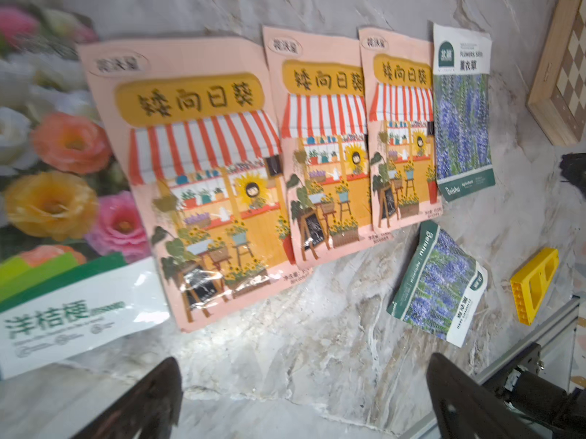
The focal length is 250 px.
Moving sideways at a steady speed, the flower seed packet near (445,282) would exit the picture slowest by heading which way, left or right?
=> Left.
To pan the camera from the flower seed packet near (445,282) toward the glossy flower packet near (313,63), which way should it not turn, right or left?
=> Right.
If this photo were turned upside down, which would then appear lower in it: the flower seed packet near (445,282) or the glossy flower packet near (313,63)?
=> The glossy flower packet.
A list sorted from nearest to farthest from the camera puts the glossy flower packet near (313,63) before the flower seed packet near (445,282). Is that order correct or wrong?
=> Correct.
